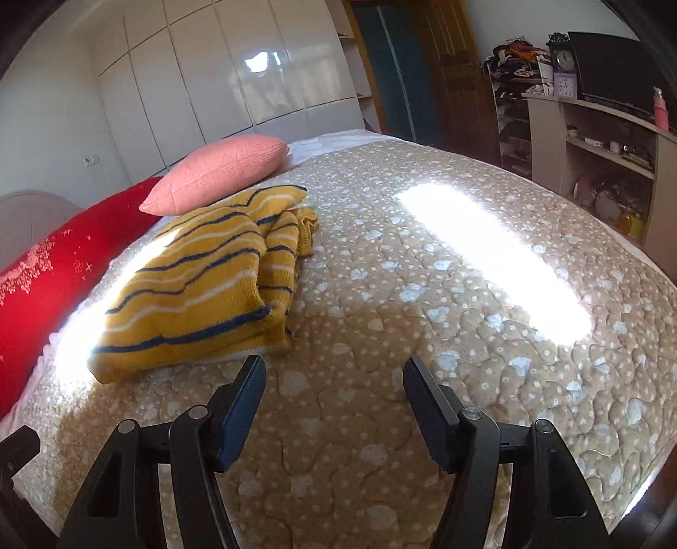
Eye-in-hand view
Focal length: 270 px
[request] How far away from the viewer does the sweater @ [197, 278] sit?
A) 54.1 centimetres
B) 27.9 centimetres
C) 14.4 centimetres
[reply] C)
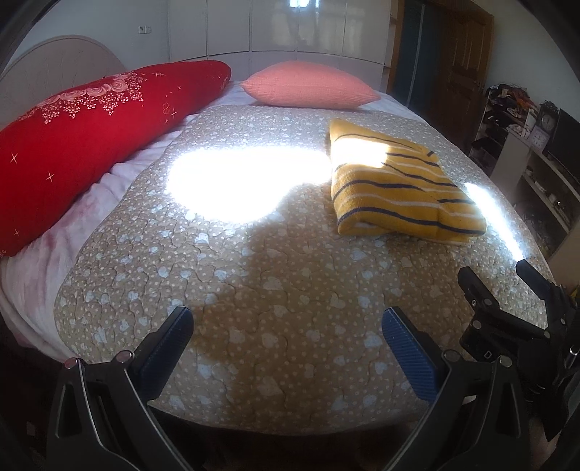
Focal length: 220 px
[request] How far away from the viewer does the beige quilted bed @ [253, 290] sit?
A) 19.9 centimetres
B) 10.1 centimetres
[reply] A)
